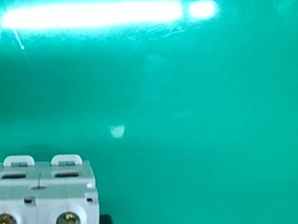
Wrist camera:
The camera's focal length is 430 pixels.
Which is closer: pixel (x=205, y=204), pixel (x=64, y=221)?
Of pixel (x=205, y=204) and pixel (x=64, y=221), nearest the camera position is pixel (x=64, y=221).
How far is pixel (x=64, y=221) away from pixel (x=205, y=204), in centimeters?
The actual distance between pixel (x=64, y=221) and pixel (x=205, y=204) is close to 9.2 cm.
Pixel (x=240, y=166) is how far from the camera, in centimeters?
The z-distance from the camera to pixel (x=240, y=166) is 20.8 cm.
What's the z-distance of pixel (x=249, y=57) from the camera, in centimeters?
Pixel (x=249, y=57) lies at roughly 20.0 cm from the camera.
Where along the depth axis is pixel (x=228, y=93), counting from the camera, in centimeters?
The estimated depth of pixel (x=228, y=93) from the camera is 20.1 cm.
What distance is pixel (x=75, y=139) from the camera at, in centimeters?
As far as I can tell, pixel (x=75, y=139) is 18.9 cm from the camera.
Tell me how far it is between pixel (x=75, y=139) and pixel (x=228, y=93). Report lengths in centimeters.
Pixel (x=228, y=93) lies at a distance from pixel (x=75, y=139) of about 7.2 cm.
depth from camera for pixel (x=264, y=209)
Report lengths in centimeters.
The depth at pixel (x=264, y=209) is 21.4 cm.
